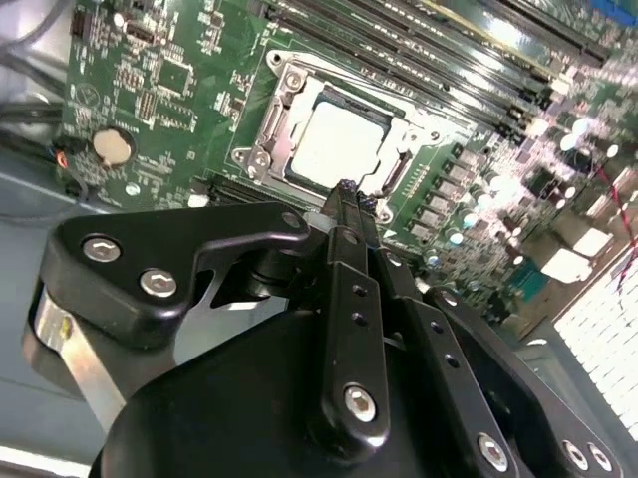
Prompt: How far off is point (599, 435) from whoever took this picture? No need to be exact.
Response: ~19 centimetres

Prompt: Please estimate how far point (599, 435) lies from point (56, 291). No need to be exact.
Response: ~23 centimetres

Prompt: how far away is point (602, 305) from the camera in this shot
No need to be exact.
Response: ~21 centimetres

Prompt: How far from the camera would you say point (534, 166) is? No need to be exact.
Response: ~23 centimetres

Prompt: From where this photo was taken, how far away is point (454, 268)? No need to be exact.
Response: ~26 centimetres

